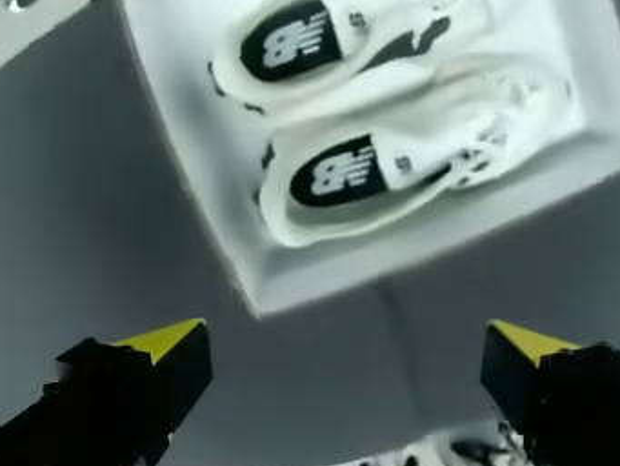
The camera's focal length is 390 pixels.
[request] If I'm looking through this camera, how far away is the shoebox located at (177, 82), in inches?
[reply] Its depth is about 11.3 in.
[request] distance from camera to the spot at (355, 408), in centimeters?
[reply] It's roughly 47.8 cm from the lens.
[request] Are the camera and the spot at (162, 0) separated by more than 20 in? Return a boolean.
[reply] False
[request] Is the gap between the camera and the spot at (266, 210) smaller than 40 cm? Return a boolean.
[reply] True
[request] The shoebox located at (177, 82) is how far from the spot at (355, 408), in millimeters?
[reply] I get 439 mm.
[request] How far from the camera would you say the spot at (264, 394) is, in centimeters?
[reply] Around 47.0 cm.
